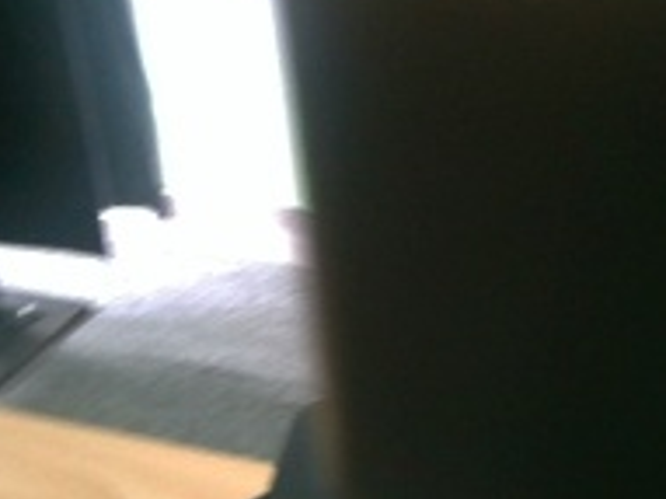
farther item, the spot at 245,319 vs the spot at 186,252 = The spot at 186,252.
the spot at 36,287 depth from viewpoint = 5.6 ft.
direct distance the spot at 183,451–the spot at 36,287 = 4.7 ft.
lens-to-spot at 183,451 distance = 1.2 ft.
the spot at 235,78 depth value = 5.6 ft.
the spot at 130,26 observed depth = 5.6 ft.
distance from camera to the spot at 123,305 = 5.4 ft.
